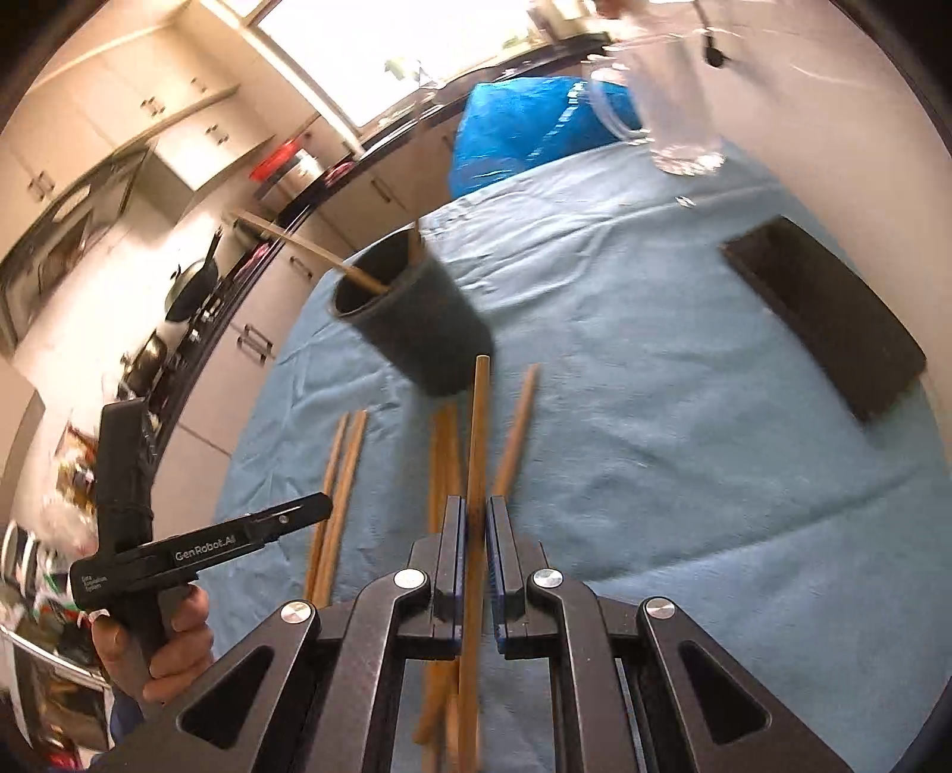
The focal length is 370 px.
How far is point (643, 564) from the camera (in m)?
0.14
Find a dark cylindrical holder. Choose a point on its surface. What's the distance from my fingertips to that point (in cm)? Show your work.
Where the fingertips would meet: pixel (472, 512), depth: about 12.9 cm
Dark cylindrical holder: pixel (424, 326), depth: about 22.1 cm
Ahead = object depth - fingertip depth = 22.1 - 12.9 = 9.2 cm
Right of the fingertips: about -2.9 cm
Down from the fingertips: about -8.9 cm
Straight-line distance = sqrt(ahead^2 + right^2 + down^2) = sqrt(9.2^2 + (-2.9)^2 + (-8.9)^2) = 13.1 cm
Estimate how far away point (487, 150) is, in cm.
58.7
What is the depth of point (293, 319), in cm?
125.9
